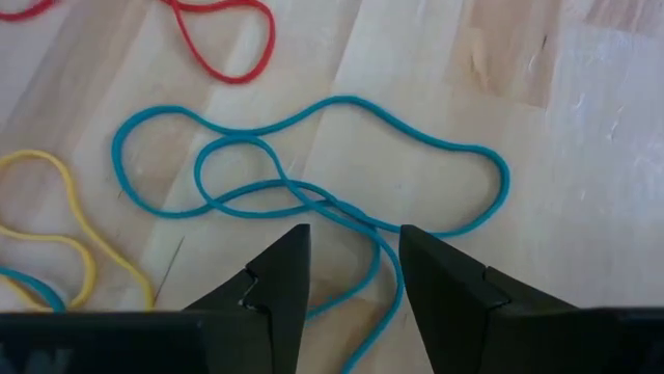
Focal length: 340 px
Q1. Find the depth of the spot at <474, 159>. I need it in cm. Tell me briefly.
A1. From where the picture was taken, the spot at <474, 159> is about 13.1 centimetres away.

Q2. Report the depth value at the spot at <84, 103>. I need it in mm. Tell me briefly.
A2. Along the camera's viewing axis, the spot at <84, 103> is 137 millimetres out.

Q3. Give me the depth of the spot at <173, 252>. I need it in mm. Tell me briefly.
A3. Relative to the camera, the spot at <173, 252> sits at a depth of 121 millimetres.

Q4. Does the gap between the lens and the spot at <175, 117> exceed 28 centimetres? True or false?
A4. False.

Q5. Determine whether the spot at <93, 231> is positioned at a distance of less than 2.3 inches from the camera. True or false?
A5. False.

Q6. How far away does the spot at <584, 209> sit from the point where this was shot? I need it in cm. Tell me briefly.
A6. Relative to the camera, the spot at <584, 209> sits at a depth of 12.5 centimetres.

